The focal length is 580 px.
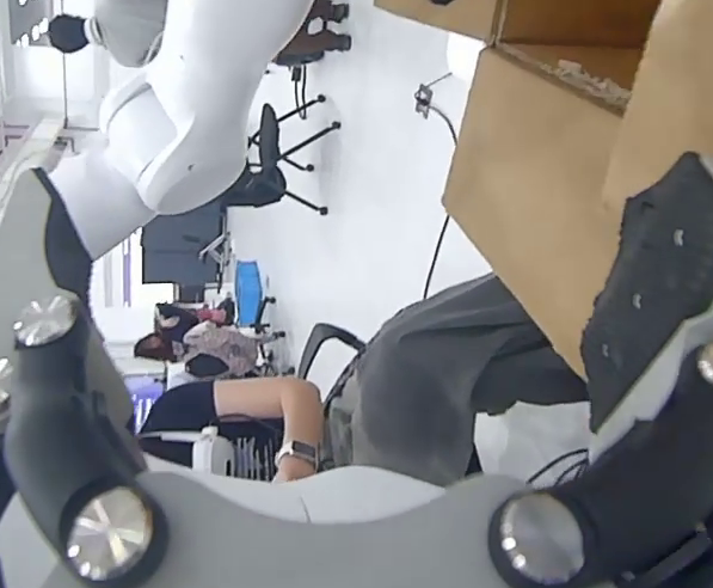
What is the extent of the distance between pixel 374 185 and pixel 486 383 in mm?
1813

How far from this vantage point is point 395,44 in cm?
232.8

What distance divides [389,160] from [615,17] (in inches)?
83.90

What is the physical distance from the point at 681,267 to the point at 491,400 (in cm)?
90.5

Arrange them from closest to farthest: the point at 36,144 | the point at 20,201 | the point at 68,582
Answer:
the point at 68,582 < the point at 20,201 < the point at 36,144

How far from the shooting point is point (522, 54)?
0.323 m

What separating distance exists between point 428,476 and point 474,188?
71.4 cm

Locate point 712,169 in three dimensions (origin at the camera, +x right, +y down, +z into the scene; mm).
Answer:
(54, -18, 84)

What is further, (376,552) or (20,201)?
(20,201)

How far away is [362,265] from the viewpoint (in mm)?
2818

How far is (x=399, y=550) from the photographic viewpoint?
0.210ft

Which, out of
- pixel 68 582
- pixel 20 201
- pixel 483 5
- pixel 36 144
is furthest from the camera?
pixel 36 144

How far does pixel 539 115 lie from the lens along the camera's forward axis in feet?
0.989

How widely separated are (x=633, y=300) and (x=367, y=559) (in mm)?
56

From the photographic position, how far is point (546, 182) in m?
0.300

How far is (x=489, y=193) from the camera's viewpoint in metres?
0.357

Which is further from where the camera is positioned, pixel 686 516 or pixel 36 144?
pixel 36 144

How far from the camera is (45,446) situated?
0.073m

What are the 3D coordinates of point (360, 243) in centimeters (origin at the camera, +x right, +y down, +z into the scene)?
(-0.3, -23.8, 283.9)

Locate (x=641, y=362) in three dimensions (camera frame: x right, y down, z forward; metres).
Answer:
(0.040, 0.010, 0.084)

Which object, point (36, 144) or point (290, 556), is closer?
point (290, 556)

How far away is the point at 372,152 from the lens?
265.1 cm

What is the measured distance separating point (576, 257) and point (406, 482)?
0.288 m
